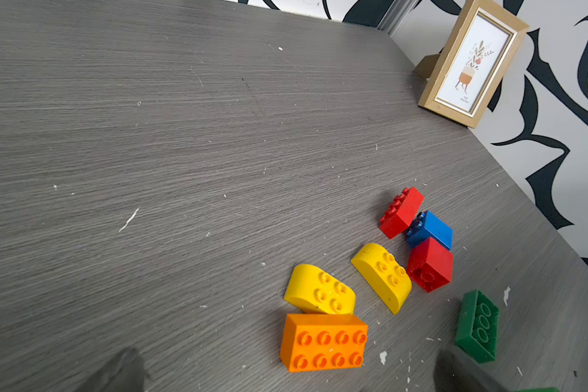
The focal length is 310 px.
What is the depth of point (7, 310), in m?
0.181
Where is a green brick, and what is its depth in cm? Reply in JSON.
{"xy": [478, 319], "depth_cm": 31.7}
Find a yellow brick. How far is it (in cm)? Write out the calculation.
Location: (317, 292)
Edges: (289, 281), (354, 305)
Apparent span = √((354 - 289)² + (305 - 281)²) = 69 px
Physical span ≈ 5.9 cm
Distance from the camera = focal length × physical span / apparent span = 310 × 5.9 / 69 = 26.5 cm
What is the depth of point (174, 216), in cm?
25.8
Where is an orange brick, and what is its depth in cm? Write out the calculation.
Location: (322, 340)
Edges: (281, 343), (365, 343)
Apparent span = 365 - 281 = 84 px
Physical span ≈ 6.5 cm
Distance from the camera = focal length × physical span / apparent span = 310 × 6.5 / 84 = 24.0 cm
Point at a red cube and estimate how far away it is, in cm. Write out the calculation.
Location: (429, 268)
Edges: (416, 283), (445, 248)
Apparent span = √((445 - 416)² + (283 - 248)²) = 45 px
Physical span ≈ 4.8 cm
Distance from the camera = focal length × physical span / apparent span = 310 × 4.8 / 45 = 33.1 cm
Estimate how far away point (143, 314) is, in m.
0.209
